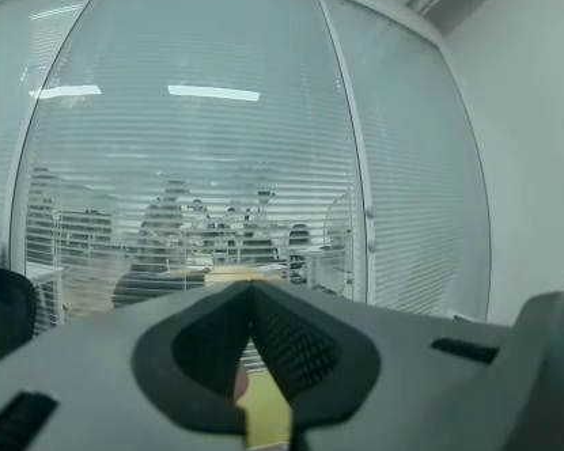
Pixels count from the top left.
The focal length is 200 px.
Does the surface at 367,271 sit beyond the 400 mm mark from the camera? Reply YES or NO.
YES

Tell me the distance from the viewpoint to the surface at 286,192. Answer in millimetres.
564 mm

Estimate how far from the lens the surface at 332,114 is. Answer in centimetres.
61.9 cm

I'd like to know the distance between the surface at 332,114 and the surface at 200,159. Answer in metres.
0.455 m

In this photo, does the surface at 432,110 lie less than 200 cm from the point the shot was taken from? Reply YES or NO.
YES

